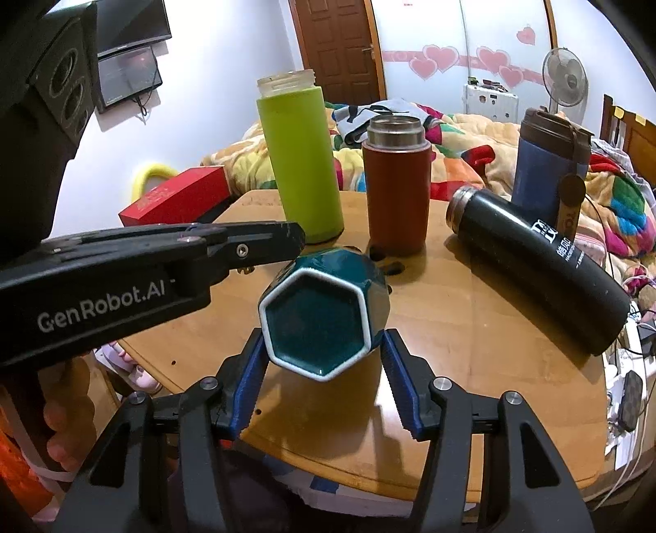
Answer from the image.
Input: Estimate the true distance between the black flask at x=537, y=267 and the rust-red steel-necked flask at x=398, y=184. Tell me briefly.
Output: Approximately 13.7 cm.
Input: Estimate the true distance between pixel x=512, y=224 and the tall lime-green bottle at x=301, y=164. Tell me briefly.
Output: Approximately 19.5 cm.
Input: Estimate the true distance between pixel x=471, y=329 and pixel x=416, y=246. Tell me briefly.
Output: Approximately 9.8 cm.
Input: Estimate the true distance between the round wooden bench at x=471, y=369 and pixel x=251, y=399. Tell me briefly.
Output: Approximately 15.1 cm.
